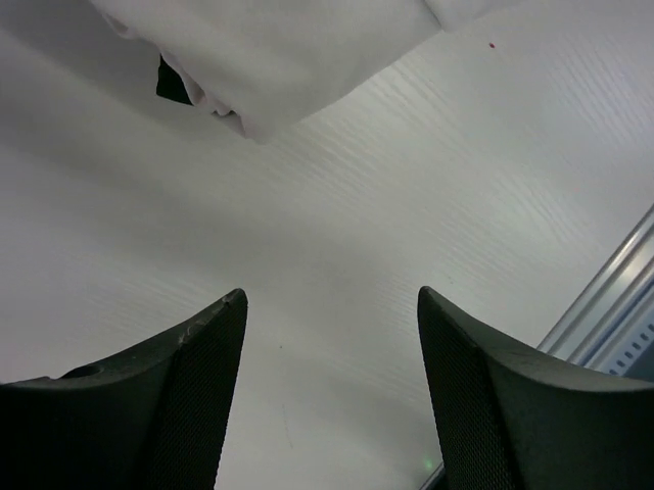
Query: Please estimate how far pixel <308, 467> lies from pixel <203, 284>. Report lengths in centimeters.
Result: Roughly 18.1 cm.
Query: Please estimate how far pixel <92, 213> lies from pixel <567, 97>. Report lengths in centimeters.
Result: Roughly 29.1 cm.
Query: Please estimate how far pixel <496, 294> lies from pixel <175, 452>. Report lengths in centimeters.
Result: Roughly 27.4 cm.
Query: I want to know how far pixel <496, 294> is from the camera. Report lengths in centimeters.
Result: It's 30.7 cm away.
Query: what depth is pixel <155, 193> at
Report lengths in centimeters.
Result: 19.8 cm from the camera.
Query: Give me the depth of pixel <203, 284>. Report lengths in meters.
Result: Roughly 0.224 m from the viewpoint.
